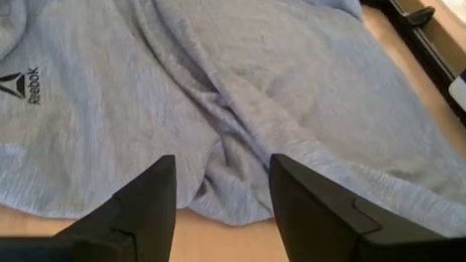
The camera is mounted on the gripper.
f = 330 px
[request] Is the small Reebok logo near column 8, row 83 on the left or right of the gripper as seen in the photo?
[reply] Left
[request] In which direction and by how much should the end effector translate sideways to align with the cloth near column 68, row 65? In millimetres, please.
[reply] 105 mm left
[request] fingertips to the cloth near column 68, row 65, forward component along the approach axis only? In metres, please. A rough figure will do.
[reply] 0.15 m
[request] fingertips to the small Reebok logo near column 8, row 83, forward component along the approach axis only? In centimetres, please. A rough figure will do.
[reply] 12 cm
